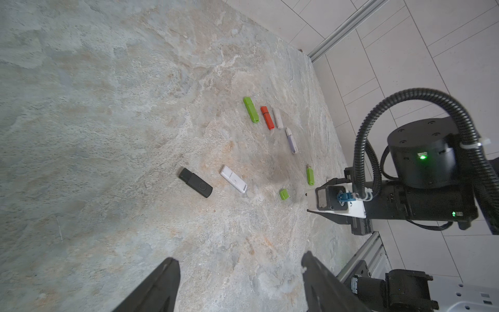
Query: Suppose you drive the end effector forward by 15 cm. Would you still come up short of the lime-green USB drive at (309, 176)? Return a boolean.
Result: True
Query: quick check: the lime-green USB drive at (309, 176) left or right of the tool tip
Result: Right
